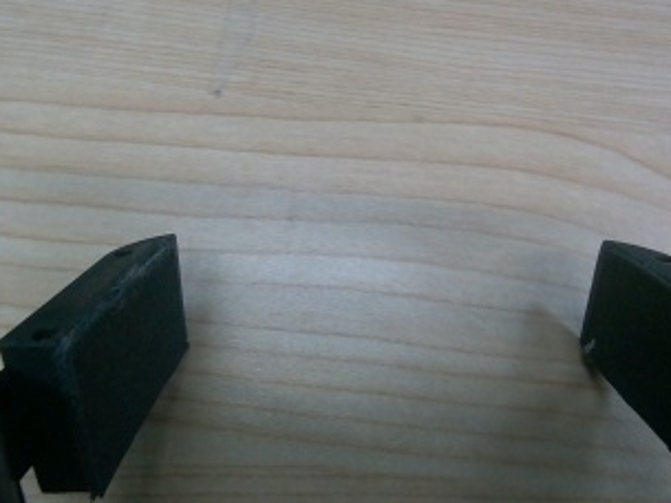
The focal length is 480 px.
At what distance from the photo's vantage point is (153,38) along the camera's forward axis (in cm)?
14.2

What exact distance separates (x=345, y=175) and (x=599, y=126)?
70 mm

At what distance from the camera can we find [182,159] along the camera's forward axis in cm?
12.2

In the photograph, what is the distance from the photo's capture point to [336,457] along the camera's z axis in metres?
0.092

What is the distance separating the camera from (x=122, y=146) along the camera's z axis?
0.124 metres

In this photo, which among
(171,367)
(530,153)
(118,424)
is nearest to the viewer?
(118,424)

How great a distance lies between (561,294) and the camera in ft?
0.346

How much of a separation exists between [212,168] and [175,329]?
49 mm

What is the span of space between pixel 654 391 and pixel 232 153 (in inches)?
4.02

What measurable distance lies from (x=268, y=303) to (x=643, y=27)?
0.139m

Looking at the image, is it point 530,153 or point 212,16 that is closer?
point 530,153

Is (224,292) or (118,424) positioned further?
(224,292)

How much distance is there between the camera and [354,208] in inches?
4.55

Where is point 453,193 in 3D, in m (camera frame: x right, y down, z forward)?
(0.029, -0.014, 0.117)

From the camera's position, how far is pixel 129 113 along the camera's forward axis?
12.9cm

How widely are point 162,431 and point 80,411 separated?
3.6 cm

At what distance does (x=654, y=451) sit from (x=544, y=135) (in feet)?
0.253

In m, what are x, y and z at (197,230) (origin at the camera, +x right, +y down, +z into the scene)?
(-0.033, -0.005, 0.113)

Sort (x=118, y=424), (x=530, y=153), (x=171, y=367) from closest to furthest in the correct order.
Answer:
(x=118, y=424) < (x=171, y=367) < (x=530, y=153)

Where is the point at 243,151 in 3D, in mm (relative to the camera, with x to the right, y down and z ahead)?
(-24, -26, 123)

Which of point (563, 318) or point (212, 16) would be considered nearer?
point (563, 318)

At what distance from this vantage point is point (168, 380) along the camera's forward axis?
9.8cm

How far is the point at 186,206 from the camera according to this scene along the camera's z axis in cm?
11.6
